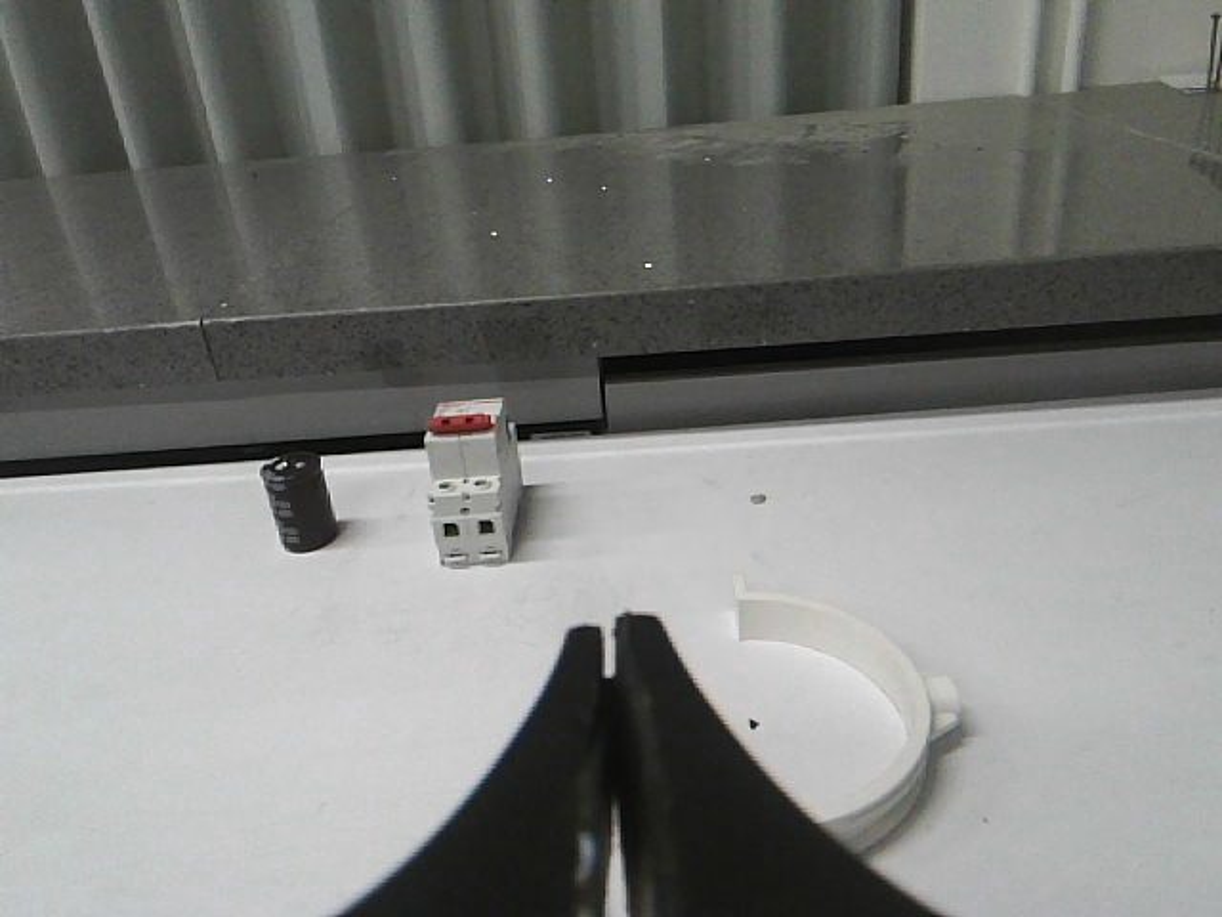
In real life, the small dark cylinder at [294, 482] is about 51 mm long.
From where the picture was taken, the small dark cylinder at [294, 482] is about 481 mm away.
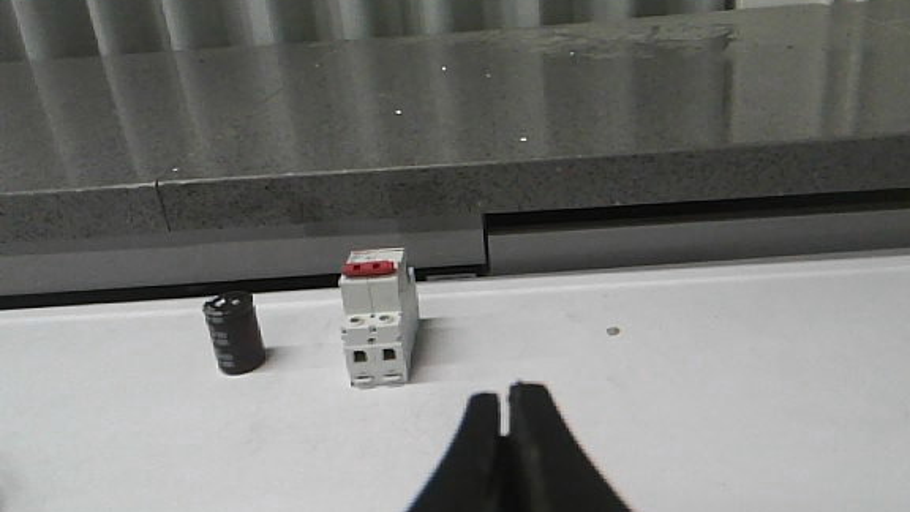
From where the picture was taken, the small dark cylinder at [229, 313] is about 481 mm away.
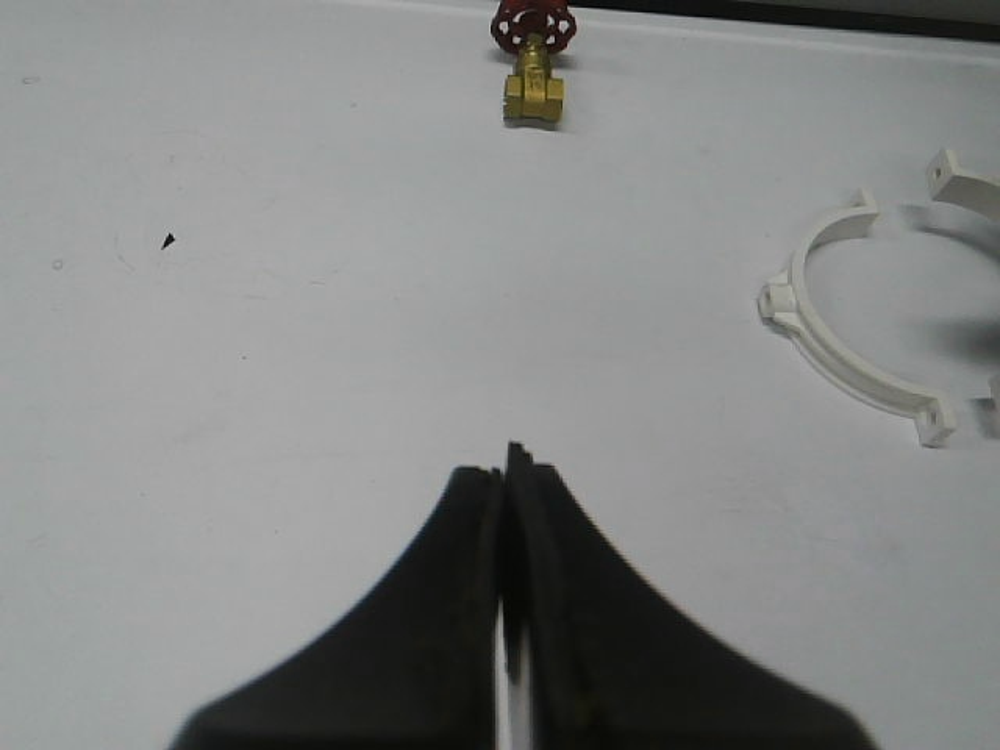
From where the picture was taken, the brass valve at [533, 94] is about 448 mm away.
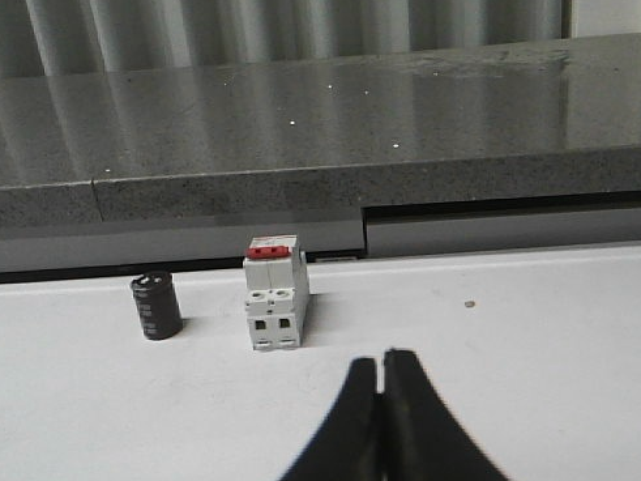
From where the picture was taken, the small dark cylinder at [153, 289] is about 481 mm away.
